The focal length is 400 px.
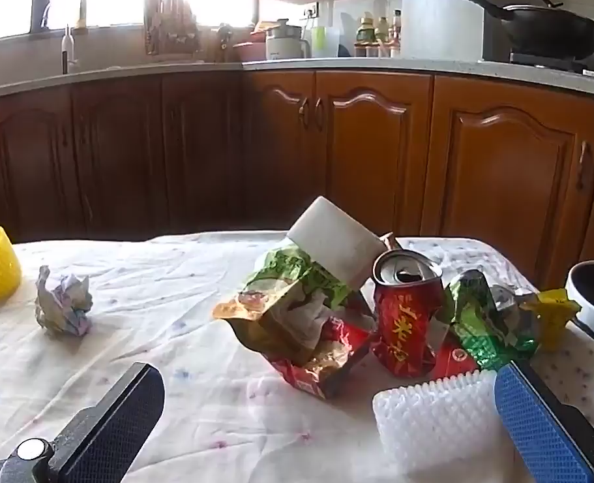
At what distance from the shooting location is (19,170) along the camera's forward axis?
1.089 m

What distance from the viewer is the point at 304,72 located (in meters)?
1.243

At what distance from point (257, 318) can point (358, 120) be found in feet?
3.144

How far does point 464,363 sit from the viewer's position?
0.245 metres

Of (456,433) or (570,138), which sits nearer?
(456,433)

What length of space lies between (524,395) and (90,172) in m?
1.438

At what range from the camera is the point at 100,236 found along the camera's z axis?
53.12 inches

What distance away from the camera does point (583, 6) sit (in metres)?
0.889

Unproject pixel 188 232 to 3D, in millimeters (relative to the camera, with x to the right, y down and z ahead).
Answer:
(-435, -39, 1580)

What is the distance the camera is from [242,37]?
1798 millimetres

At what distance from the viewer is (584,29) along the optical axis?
0.723 metres

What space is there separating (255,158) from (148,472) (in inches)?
56.02

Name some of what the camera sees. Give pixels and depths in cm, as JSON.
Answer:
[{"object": "table", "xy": [21, 408], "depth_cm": 24.1}]

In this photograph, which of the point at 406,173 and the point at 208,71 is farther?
the point at 208,71

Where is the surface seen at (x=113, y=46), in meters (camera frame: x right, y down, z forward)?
(-0.834, -0.867, 1.515)

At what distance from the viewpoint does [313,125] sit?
1266 mm

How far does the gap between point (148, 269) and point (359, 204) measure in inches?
32.96

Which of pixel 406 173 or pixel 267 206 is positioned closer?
pixel 406 173
